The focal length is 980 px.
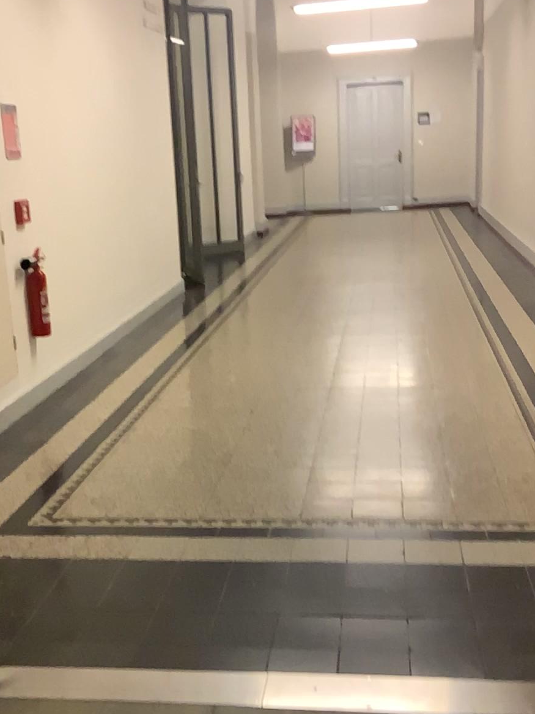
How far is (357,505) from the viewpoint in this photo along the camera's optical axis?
4.10 metres

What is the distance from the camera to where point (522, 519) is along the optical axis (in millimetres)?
3877

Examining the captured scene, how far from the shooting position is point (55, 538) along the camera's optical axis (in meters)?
3.87

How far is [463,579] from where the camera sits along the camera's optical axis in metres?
3.39

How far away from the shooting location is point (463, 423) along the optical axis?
198 inches

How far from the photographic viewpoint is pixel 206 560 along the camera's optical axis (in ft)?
11.9

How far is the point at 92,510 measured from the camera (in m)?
4.16

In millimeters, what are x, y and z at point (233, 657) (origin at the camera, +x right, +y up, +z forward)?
(-100, -892, 2900)

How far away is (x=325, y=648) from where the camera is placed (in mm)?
2944

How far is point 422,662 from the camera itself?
2.85m
